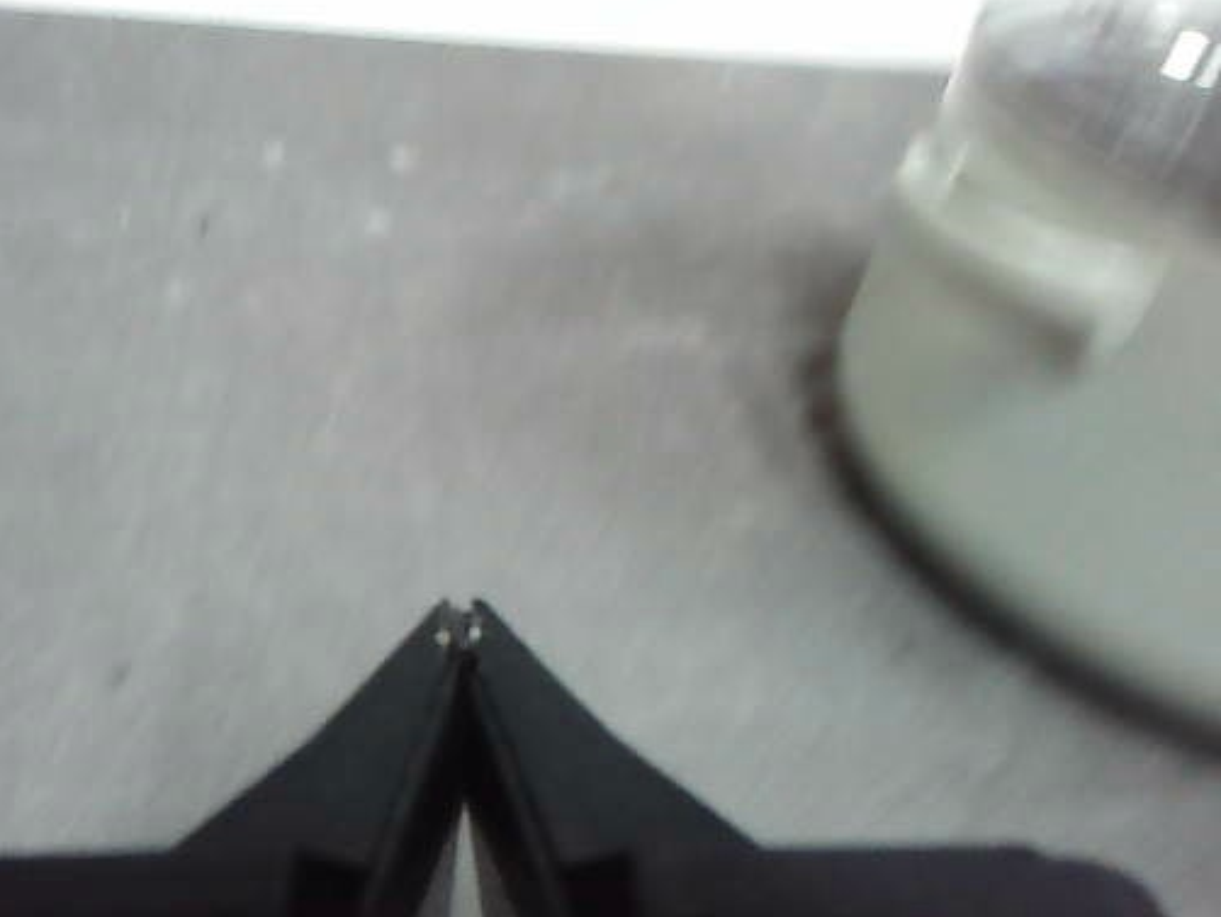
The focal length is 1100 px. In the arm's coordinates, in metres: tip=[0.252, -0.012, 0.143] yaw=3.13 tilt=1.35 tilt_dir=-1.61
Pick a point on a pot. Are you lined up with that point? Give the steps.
Pot: pixel (1056, 490)
Where the gripper would land, going straight down: below the picture
Offset right in the picture ≈ 0.161 m
Offset up in the picture ≈ 0.133 m
Picture right, in the arm's axes = (cos(yaw), sin(yaw)) = (cos(3.13), sin(3.13)) = (-1.000, 0.012)
Picture up, in the arm's axes = (-sin(yaw), cos(yaw)) = (-0.012, -1.000)
Move = offset right * picture right + offset up * picture up = 0.161 * (-1.000, 0.012) + 0.133 * (-0.012, -1.000) = (-0.163, -0.131) m
Target = tip + move = (0.252, -0.012) + (-0.163, -0.131) = (0.089, -0.143) m
Length of the move = sqrt((-0.163)^2 + (-0.131)^2) = 0.209 m
Lined up (within 0.02 m)? 0.209 >= 0.02, so no
